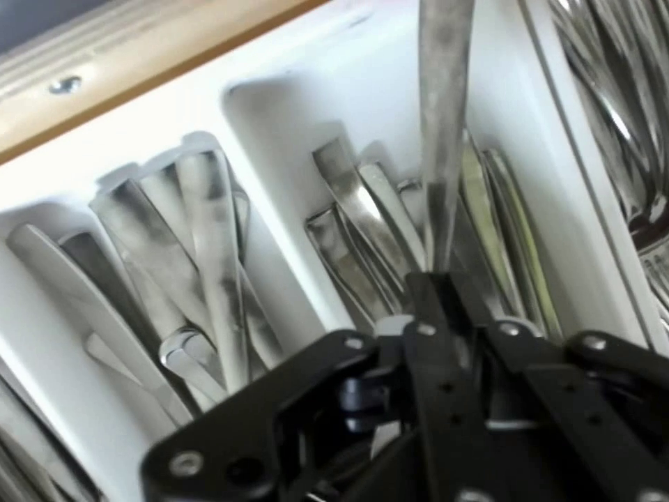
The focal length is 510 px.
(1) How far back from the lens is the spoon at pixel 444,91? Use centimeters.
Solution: about 15.3 cm
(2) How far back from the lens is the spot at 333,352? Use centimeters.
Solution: about 11.5 cm
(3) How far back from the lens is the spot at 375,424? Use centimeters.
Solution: about 12.4 cm
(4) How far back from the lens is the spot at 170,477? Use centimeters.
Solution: about 8.1 cm
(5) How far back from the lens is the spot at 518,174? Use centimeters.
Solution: about 23.4 cm
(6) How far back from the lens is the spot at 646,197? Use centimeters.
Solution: about 24.2 cm
